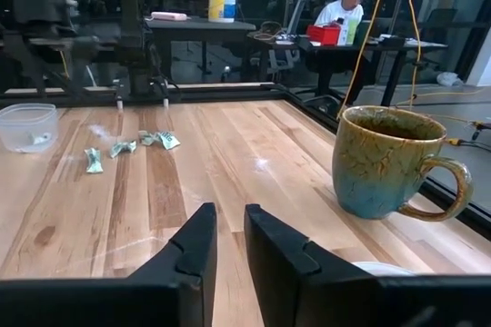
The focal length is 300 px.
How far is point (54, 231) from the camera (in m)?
0.319
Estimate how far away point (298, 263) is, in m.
0.064
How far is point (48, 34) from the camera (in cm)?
37.9
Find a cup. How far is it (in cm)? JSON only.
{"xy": [389, 139], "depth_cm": 27.9}
